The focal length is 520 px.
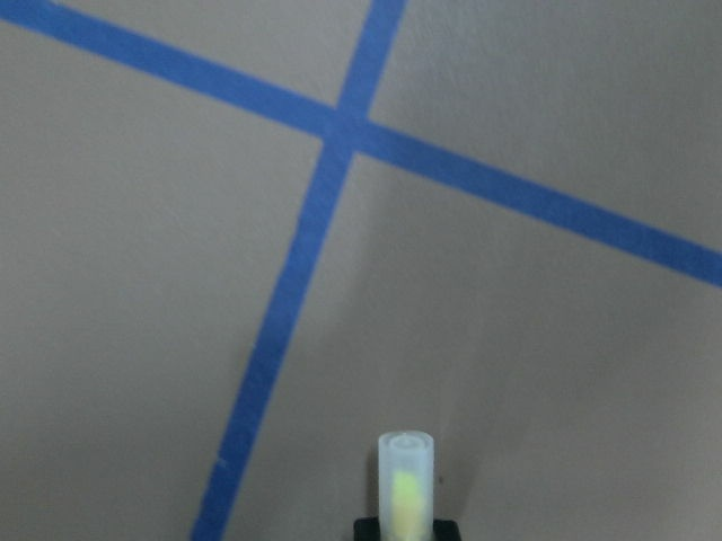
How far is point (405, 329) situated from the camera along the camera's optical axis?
0.165 metres

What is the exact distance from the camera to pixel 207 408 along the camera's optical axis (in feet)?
0.544

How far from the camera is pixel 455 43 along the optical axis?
159mm

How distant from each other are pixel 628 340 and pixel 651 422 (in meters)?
0.028

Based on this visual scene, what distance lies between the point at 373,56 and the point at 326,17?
1.8cm

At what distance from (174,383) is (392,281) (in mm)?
76

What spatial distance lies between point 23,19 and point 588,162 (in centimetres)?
17.8

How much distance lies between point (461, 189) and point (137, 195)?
101mm

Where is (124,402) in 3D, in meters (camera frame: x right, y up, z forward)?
(-0.075, -0.043, 0.165)

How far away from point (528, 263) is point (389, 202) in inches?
1.88

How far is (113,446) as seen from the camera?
0.546 ft

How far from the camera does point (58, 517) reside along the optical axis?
16.8cm

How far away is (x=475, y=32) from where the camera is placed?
0.158 meters

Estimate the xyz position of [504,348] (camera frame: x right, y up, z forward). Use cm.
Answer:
(4.6, -2.6, 16.6)

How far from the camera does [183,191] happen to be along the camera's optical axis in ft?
0.528

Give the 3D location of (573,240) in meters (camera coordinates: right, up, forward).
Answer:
(0.067, 0.009, 0.163)

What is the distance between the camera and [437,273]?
0.537 ft

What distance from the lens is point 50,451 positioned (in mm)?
166
